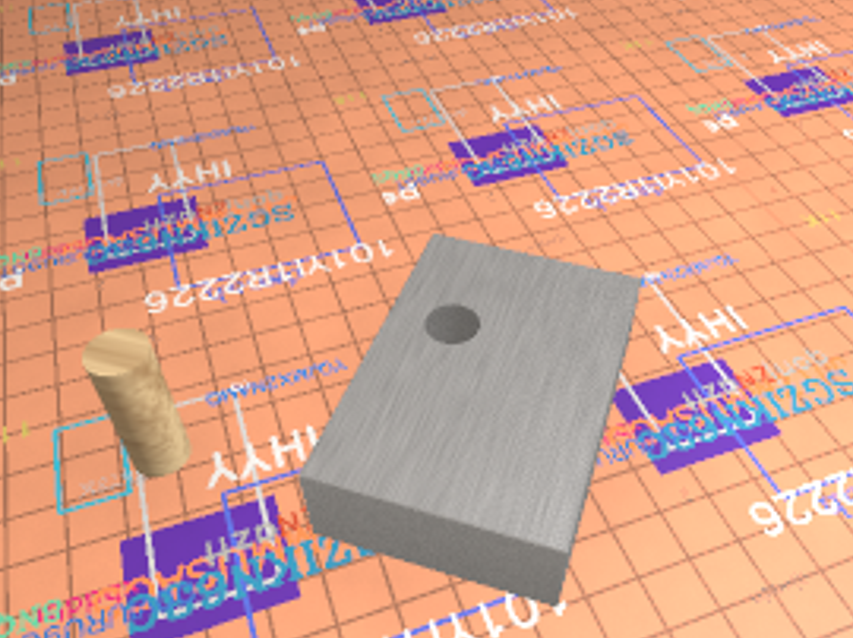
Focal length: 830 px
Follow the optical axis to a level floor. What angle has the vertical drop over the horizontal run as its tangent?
45°
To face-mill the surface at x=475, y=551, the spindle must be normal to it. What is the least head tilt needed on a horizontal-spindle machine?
0°
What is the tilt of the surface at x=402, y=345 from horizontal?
0°
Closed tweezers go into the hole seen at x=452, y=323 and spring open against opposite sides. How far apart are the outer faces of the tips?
2 centimetres
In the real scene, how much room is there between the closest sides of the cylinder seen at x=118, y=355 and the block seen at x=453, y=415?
6 centimetres
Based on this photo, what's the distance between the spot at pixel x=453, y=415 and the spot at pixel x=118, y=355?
11 centimetres
